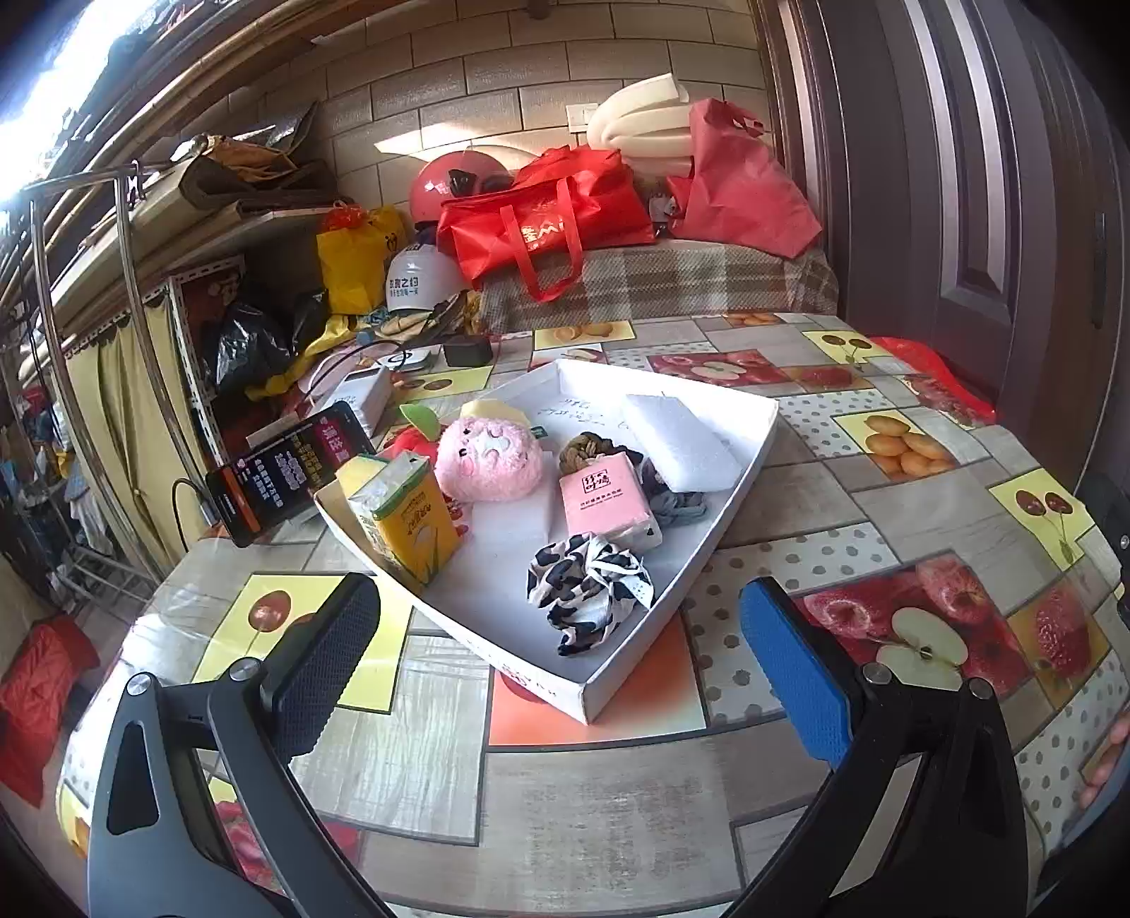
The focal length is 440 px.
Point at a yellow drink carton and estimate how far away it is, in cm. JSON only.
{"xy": [409, 522], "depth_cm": 23.7}
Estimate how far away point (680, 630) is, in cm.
21.7
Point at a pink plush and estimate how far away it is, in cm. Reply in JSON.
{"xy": [488, 460], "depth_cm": 27.3}
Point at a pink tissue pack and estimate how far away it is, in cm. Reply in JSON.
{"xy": [607, 501], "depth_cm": 26.0}
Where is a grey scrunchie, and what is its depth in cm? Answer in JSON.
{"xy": [677, 505], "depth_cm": 28.4}
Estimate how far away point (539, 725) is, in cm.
17.9
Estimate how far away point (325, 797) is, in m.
0.141
